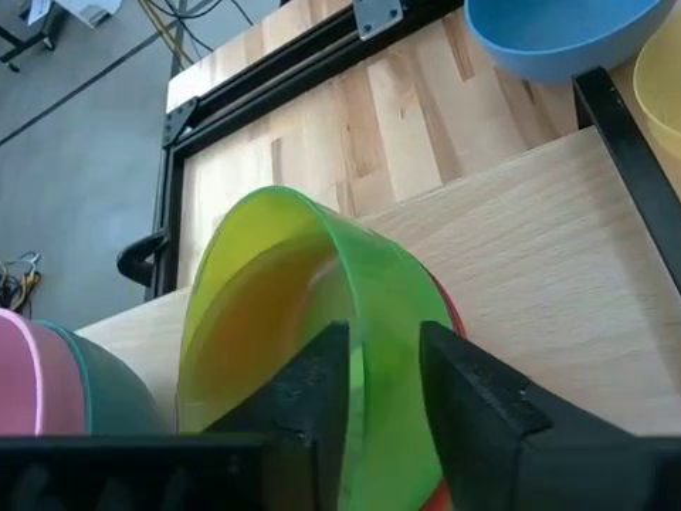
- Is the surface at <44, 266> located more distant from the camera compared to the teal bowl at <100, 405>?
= yep
